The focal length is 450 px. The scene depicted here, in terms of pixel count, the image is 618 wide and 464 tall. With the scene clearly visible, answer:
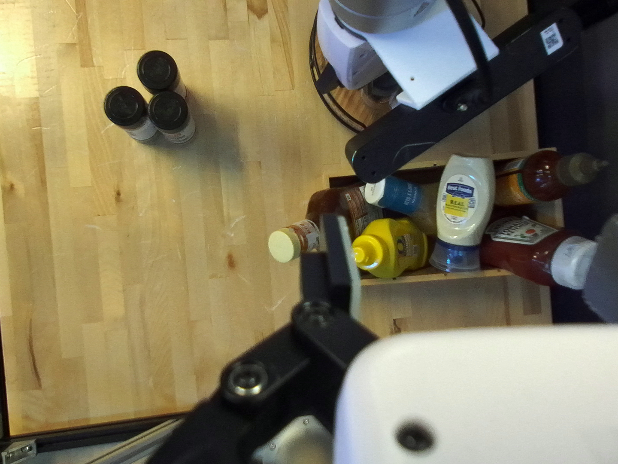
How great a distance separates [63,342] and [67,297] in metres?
0.059

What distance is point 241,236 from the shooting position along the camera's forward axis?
61.7 centimetres

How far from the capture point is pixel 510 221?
55.1 centimetres

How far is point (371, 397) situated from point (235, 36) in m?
0.618

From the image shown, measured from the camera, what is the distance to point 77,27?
1.899 feet

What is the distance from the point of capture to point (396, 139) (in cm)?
32.7

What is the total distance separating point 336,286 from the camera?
12.3cm

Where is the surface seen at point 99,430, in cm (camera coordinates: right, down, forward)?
(-27.3, 25.9, 58.0)

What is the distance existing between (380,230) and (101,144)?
1.255ft

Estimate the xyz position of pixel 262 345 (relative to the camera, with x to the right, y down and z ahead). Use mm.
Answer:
(-12, 29, 114)

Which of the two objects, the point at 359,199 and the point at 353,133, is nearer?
the point at 359,199

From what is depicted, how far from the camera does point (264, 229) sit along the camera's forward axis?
2.039 feet

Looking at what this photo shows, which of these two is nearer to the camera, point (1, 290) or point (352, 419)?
point (352, 419)

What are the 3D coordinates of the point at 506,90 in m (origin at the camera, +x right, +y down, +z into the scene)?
(0.138, -0.099, 0.320)

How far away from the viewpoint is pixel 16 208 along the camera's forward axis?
572 mm

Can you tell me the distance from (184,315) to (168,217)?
0.442 feet

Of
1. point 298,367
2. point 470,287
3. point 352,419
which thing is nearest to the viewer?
point 352,419

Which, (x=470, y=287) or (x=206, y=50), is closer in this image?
(x=206, y=50)

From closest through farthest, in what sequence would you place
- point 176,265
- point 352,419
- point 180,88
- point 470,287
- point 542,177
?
1. point 352,419
2. point 542,177
3. point 180,88
4. point 176,265
5. point 470,287

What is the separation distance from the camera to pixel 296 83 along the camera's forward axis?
625 mm

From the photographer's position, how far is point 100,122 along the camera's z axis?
58.6 centimetres

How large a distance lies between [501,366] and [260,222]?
0.547 meters

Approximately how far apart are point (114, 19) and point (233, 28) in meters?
0.158
